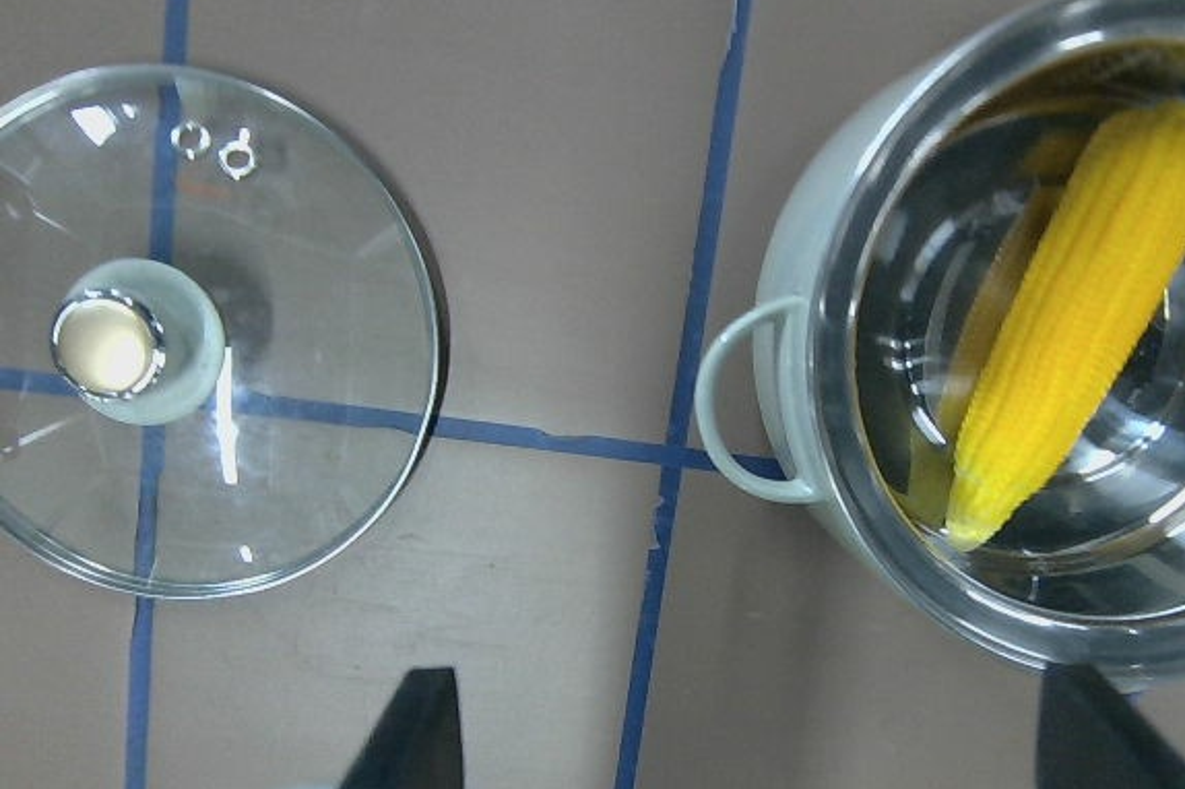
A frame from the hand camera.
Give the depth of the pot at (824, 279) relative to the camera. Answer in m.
0.307 m
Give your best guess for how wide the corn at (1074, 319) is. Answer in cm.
4.9 cm
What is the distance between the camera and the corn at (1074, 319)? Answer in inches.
14.4 in
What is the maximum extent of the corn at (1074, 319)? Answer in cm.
19.2 cm
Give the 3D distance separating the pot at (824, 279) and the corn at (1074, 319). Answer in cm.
11.8 cm
